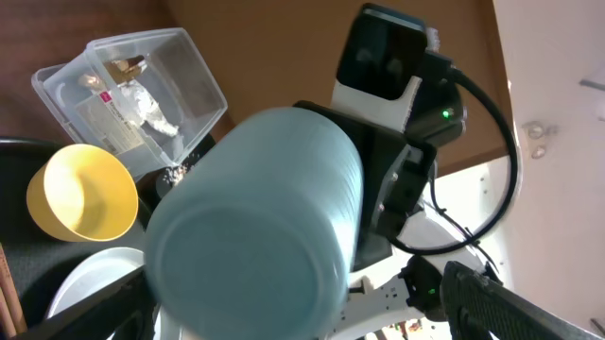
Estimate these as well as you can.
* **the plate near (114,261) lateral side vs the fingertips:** left
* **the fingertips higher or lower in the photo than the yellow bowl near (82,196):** lower
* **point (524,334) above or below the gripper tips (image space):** below
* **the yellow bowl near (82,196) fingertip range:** 410 millimetres
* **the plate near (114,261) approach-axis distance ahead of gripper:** 231 millimetres
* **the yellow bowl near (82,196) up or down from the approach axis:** down
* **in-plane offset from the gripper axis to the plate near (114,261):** left: 244 millimetres and down: 206 millimetres
